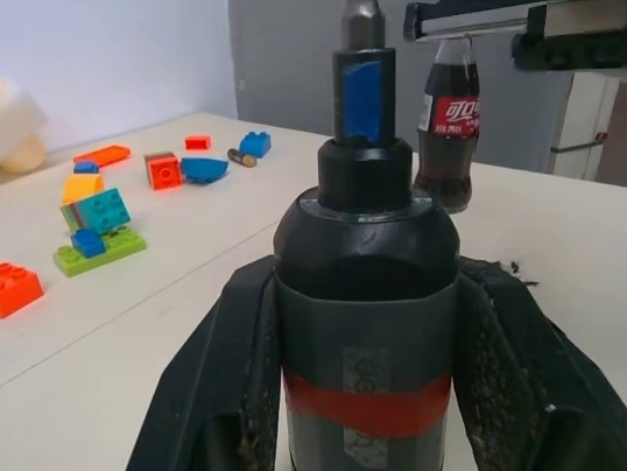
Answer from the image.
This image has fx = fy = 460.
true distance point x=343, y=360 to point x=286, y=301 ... 14 millimetres
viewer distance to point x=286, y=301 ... 81 millimetres
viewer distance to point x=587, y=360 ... 64 millimetres
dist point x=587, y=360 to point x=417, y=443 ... 36 millimetres
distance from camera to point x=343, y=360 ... 77 millimetres
